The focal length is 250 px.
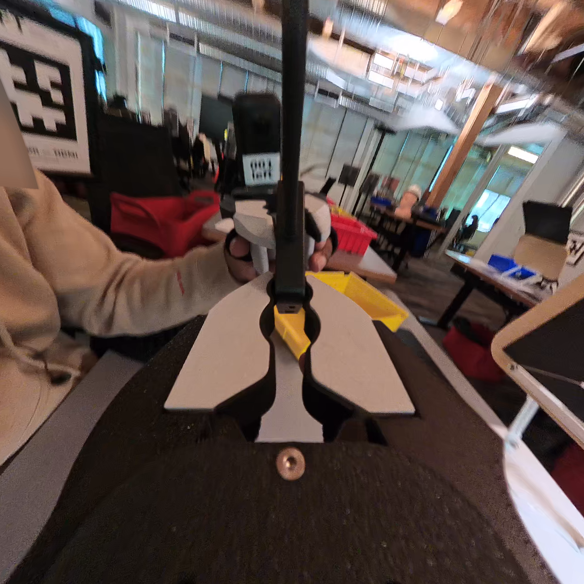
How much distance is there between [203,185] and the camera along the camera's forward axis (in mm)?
4551

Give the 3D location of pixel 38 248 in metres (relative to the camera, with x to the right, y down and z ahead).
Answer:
(-0.325, -0.055, 0.314)

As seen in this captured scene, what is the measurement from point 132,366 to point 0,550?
8.07 inches

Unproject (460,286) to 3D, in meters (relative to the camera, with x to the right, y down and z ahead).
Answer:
(2.823, -0.095, 4.115)

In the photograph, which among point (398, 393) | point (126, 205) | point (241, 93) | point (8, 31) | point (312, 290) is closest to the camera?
point (398, 393)

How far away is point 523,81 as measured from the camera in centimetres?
311.8

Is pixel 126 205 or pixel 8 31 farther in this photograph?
pixel 126 205

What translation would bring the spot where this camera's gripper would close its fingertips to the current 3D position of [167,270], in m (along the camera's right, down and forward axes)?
(-0.189, -0.024, 0.228)

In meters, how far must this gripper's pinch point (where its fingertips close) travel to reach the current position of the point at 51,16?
0.764

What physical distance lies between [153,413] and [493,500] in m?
0.076

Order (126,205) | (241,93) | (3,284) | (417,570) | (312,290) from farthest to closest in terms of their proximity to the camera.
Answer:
1. (126,205)
2. (3,284)
3. (241,93)
4. (312,290)
5. (417,570)

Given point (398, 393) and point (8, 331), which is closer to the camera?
point (398, 393)

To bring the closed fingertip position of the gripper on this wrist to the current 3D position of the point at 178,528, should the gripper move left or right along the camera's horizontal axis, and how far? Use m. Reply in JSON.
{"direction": "left", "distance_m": 0.018}

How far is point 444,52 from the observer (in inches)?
114.70

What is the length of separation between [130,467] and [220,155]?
405.2cm

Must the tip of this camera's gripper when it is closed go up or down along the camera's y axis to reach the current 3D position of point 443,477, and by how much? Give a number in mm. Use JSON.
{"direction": "down", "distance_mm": 47}

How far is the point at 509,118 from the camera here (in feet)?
12.039

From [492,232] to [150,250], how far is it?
17.990 ft

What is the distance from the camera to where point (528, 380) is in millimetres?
352

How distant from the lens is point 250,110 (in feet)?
0.718

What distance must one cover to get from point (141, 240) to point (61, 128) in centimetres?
35.7

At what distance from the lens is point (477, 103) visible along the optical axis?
3.698 metres

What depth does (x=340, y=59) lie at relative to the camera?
4604 millimetres

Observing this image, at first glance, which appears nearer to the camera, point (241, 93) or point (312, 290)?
point (312, 290)

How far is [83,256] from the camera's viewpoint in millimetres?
350

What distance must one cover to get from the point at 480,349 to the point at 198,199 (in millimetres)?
2113

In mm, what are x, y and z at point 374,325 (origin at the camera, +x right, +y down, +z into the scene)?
(31, 13, 92)
